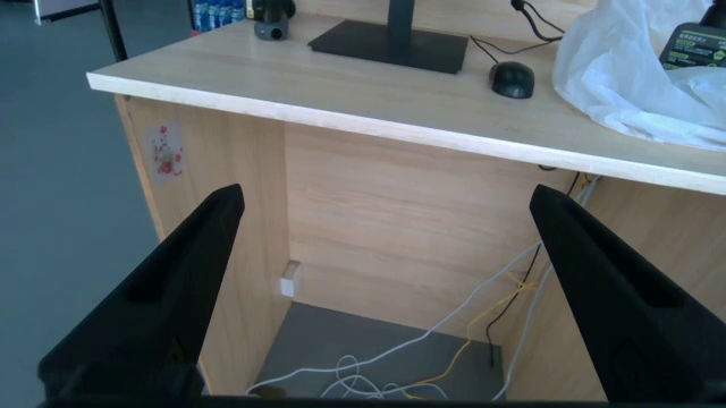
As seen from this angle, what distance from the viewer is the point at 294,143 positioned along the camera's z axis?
90.4 centimetres

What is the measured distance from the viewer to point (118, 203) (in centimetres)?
165.5

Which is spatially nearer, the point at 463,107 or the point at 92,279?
the point at 463,107

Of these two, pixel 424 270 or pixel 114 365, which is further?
pixel 424 270

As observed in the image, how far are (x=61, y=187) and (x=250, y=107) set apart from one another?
1.83 m

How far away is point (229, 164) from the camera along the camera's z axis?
681 millimetres

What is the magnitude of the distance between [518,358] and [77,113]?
250.6cm

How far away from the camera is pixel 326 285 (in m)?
1.20

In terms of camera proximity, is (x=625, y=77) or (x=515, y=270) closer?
(x=625, y=77)

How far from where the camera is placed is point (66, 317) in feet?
4.20

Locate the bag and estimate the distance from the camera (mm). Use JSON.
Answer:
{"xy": [624, 68], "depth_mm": 400}

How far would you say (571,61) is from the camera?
1.507 feet

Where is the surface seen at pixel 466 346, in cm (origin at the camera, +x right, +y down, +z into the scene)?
(34.5, 42.1, 116.6)

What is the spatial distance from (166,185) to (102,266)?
1116mm

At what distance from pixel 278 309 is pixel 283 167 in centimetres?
46.5

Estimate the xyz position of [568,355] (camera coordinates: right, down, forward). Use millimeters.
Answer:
(450, 303, 781)

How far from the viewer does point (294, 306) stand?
1239mm

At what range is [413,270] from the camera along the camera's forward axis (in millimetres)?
1082
